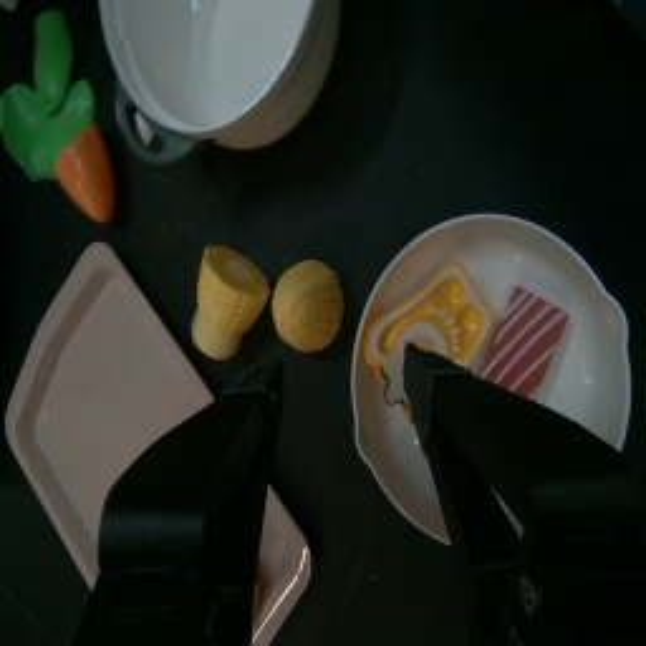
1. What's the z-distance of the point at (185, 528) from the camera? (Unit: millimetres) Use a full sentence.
The distance from the camera to the point at (185, 528) is 70 millimetres.
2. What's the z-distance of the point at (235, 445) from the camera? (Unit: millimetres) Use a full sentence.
The distance from the camera to the point at (235, 445) is 89 millimetres.
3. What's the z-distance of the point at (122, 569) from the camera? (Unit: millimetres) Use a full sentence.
The distance from the camera to the point at (122, 569) is 70 millimetres.
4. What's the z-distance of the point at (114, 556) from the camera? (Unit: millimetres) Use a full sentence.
The distance from the camera to the point at (114, 556) is 70 millimetres.
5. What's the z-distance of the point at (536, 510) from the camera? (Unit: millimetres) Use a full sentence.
The distance from the camera to the point at (536, 510) is 71 millimetres.
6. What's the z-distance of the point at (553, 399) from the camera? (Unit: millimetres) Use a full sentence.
The distance from the camera to the point at (553, 399) is 197 millimetres.
